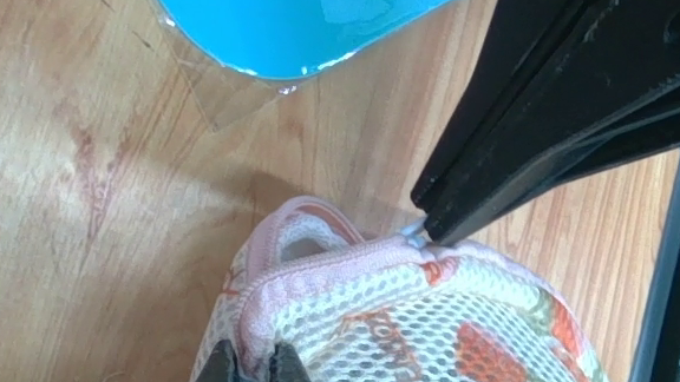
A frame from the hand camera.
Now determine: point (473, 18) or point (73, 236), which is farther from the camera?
point (473, 18)
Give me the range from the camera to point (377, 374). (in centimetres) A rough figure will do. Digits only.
16
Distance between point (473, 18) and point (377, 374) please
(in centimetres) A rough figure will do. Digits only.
12
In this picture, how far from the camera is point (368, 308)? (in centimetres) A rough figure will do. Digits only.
17
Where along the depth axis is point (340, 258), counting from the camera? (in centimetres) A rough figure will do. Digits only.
16
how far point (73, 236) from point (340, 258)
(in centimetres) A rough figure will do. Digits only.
6
